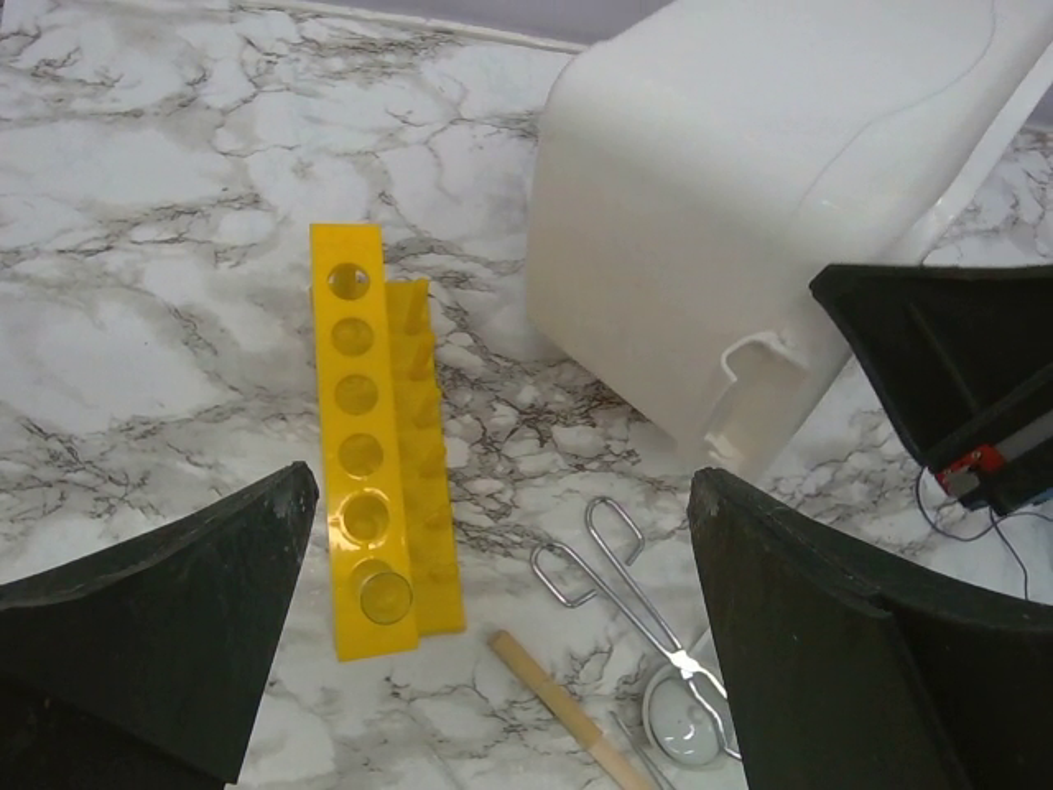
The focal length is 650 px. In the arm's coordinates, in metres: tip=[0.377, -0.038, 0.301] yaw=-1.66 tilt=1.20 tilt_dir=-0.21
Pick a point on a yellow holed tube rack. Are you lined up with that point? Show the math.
Yellow holed tube rack: pixel (366, 463)
Where the gripper would land if lowered straight down: (410, 552)
Error right in the image: about -0.025 m
Error up in the image: about 0.044 m
Image right, in the arm's axes = (cos(yaw), sin(yaw)) = (cos(-1.66), sin(-1.66)) = (-0.089, -0.996)
Image up, in the arm's axes = (-sin(yaw), cos(yaw)) = (0.996, -0.089)
Move = error right * image right + error up * image up = -0.025 * (-0.089, -0.996) + 0.044 * (0.996, -0.089) = (0.046, 0.021) m
New position = tip + move = (0.377, -0.038) + (0.046, 0.021) = (0.423, -0.017) m
Distance to move = sqrt(0.046^2 + 0.021^2) = 0.051 m
Lined up (within 0.02 m)? 0.051 >= 0.02, so no
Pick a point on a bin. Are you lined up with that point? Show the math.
Bin: pixel (774, 216)
Where the gripper would land if lowered straight down: (410, 552)
Error right in the image: about 0.118 m
Error up in the image: about 0.118 m
Image right, in the arm's axes = (cos(yaw), sin(yaw)) = (cos(-1.66), sin(-1.66)) = (-0.089, -0.996)
Image up, in the arm's axes = (-sin(yaw), cos(yaw)) = (0.996, -0.089)
Move = error right * image right + error up * image up = 0.118 * (-0.089, -0.996) + 0.118 * (0.996, -0.089) = (0.107, -0.128) m
New position = tip + move = (0.377, -0.038) + (0.107, -0.128) = (0.484, -0.166) m
Distance to move = sqrt(0.107^2 + (-0.128)^2) = 0.167 m
Lined up (within 0.02 m)? 0.167 >= 0.02, so no
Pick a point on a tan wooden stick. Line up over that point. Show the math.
Tan wooden stick: pixel (568, 716)
Where the gripper would land if lowered straight down: (410, 552)
Error right in the image: about 0.109 m
Error up in the image: about -0.092 m
Image right, in the arm's axes = (cos(yaw), sin(yaw)) = (cos(-1.66), sin(-1.66)) = (-0.089, -0.996)
Image up, in the arm's axes = (-sin(yaw), cos(yaw)) = (0.996, -0.089)
Move = error right * image right + error up * image up = 0.109 * (-0.089, -0.996) + (-0.092) * (0.996, -0.089) = (-0.101, -0.100) m
New position = tip + move = (0.377, -0.038) + (-0.101, -0.100) = (0.276, -0.138) m
Distance to move = sqrt((-0.101)^2 + (-0.100)^2) = 0.142 m
Lined up before the move (within 0.02 m)? 0.142 >= 0.02, so no
